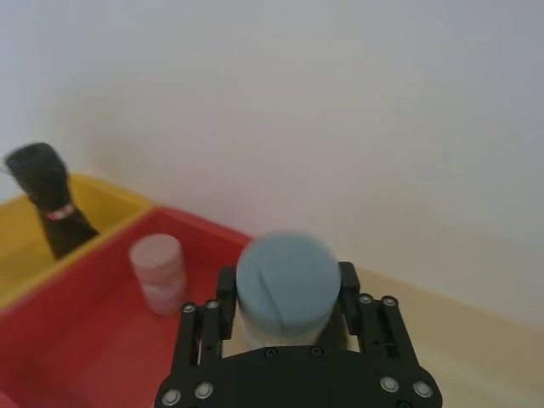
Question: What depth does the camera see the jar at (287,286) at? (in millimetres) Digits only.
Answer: 159

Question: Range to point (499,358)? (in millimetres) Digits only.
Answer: 301

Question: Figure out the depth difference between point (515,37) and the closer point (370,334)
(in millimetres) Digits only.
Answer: 50

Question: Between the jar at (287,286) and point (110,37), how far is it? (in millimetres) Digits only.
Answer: 336

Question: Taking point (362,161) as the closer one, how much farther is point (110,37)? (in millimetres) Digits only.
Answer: 66

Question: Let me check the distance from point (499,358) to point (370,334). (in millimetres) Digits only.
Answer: 247

